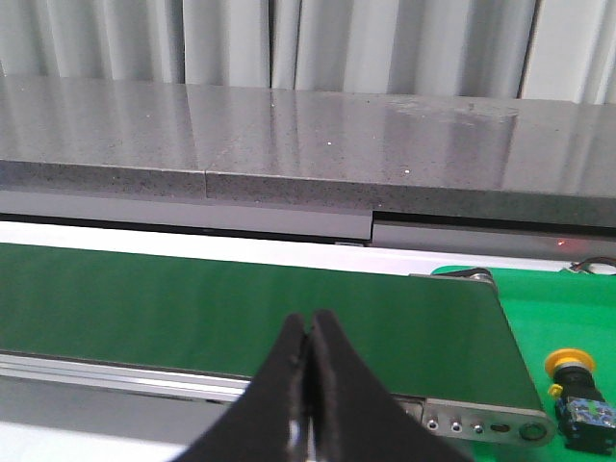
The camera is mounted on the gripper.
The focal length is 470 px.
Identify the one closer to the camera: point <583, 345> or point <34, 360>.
Point <34, 360>.

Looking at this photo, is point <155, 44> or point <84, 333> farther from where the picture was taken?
Point <155, 44>.

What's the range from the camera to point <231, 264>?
Approx. 0.454 metres.

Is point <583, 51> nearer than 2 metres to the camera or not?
Yep.

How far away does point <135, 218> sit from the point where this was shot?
Approx. 0.666 metres.

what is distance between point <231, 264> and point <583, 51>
Approx. 1.020 metres.

